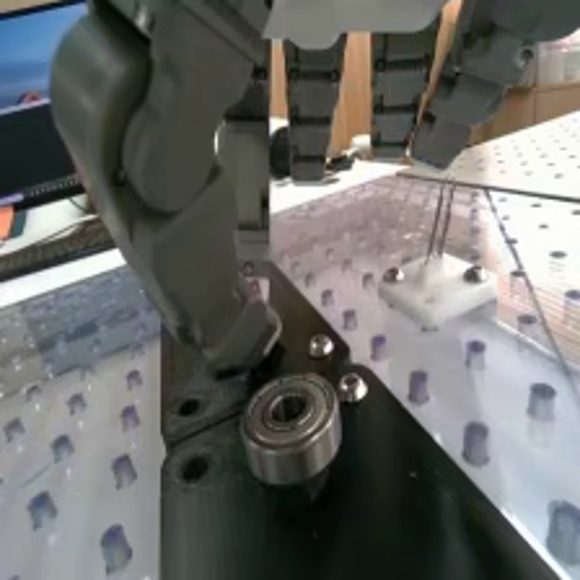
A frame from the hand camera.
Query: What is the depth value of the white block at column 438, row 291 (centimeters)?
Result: Maybe 15.3 centimeters.
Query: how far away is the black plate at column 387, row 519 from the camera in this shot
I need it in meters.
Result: 0.076 meters from the camera.
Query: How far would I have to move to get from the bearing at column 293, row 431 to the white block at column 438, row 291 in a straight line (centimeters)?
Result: Estimated: 9.9 centimeters.
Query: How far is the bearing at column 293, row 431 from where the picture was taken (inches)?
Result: Depth: 3.1 inches.
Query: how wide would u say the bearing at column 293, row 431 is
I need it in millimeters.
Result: It's about 23 millimeters across.
